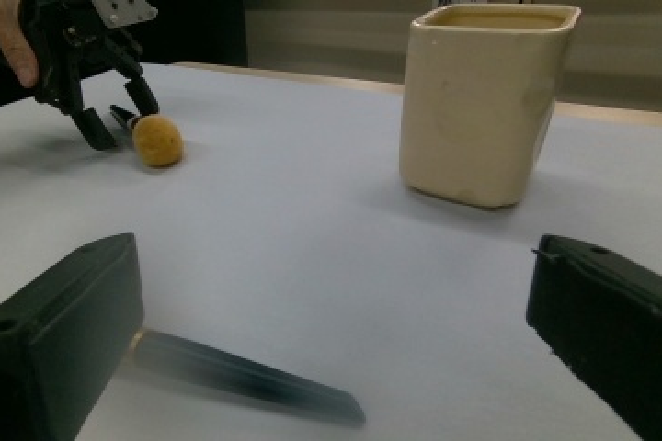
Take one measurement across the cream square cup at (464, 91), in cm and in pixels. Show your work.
Physical size ≈ 8.1 cm
Edges: (405, 76), (550, 113)
Size in pixels = sqrt((550 - 405)^2 + (113 - 76)^2) = 150 px
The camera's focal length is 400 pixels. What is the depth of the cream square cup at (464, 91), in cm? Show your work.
Distance from the camera = focal length * physical size / size in pixels = 400 * 8.1 / 150 = 21.6 cm
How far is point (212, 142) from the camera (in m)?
0.38
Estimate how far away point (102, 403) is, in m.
0.17
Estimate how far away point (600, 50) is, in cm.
119.5
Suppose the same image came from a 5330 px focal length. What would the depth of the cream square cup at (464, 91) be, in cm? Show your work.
Distance from the camera = focal length * physical size / size in pixels = 5330 * 8.1 / 150 = 287.8 cm
